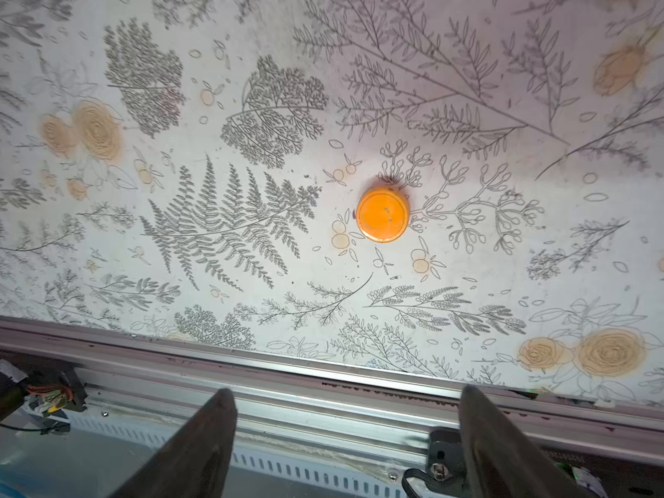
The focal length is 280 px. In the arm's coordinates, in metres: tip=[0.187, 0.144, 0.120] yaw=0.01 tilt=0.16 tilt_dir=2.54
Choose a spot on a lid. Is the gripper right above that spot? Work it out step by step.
Lid: pixel (382, 211)
Going straight down, the gripper lands at: (370, 253)
Error right in the image ≈ 0.007 m
Error up in the image ≈ 0.034 m
Image right, in the arm's axes = (cos(yaw), sin(yaw)) = (cos(0.01), sin(0.01)) = (1.000, 0.010)
Image up, in the arm's axes = (-sin(yaw), cos(yaw)) = (-0.010, 1.000)
Move = error right × image right + error up × image up = 0.007 × (1.000, 0.010) + 0.034 × (-0.010, 1.000) = (0.007, 0.034) m
New position = tip + move = (0.187, 0.144) + (0.007, 0.034) = (0.194, 0.178) m
Length of the move = √(0.007² + 0.034²) = 0.035 m
Lined up (within 0.02 m)? 0.035 ≥ 0.02, so no
